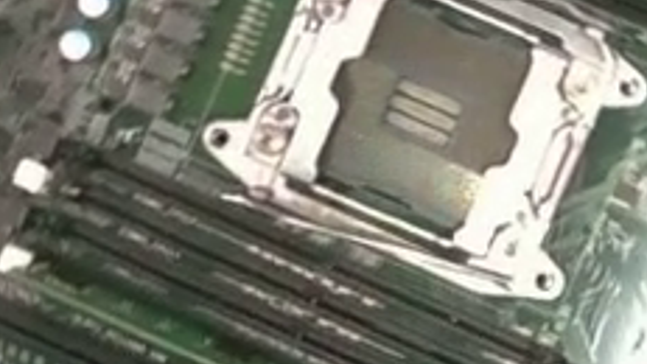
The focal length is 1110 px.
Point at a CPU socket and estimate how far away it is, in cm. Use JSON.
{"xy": [432, 99], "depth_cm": 29.6}
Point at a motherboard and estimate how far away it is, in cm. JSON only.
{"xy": [365, 130], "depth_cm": 29.5}
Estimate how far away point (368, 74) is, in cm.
29.6
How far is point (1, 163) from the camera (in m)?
0.303
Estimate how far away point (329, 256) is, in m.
0.294
